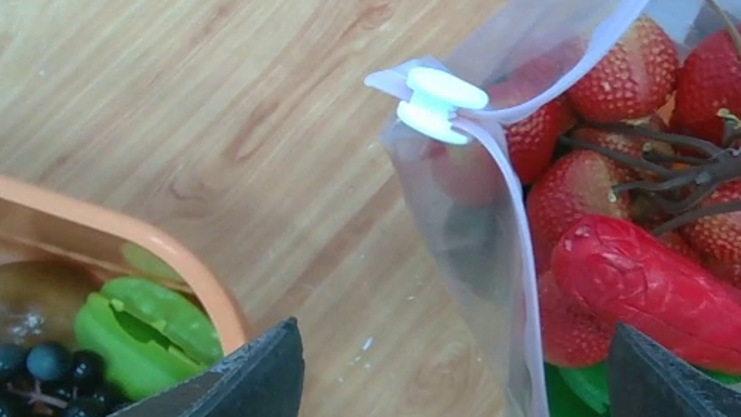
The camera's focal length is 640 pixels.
the red pepper at <622, 273> left/right of gripper: Right
tool tip to the red pepper at <622, 273> along axis: 0.03 metres
